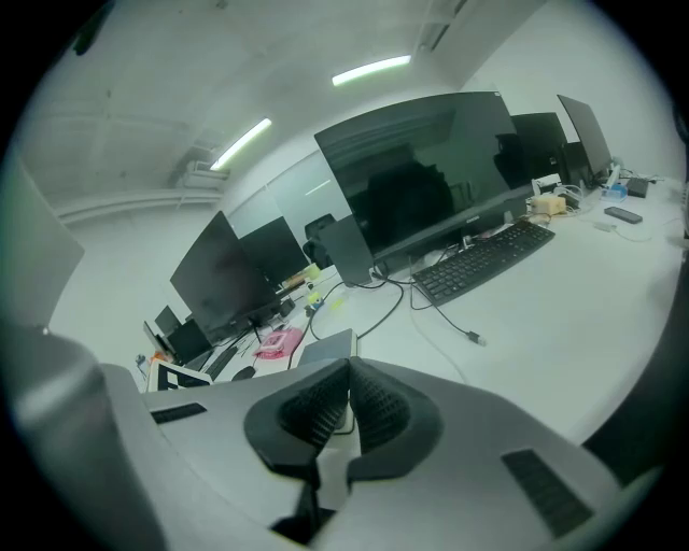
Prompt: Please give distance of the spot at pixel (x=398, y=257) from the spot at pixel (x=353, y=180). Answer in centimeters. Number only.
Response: 30.2

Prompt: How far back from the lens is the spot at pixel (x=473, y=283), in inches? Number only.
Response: 12.1

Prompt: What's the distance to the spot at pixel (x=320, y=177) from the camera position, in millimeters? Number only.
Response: 2786

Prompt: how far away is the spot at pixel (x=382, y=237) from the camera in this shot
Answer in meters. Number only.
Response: 0.413

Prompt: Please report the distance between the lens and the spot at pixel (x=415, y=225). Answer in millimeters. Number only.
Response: 398

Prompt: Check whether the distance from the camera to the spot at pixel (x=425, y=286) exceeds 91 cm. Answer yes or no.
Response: no

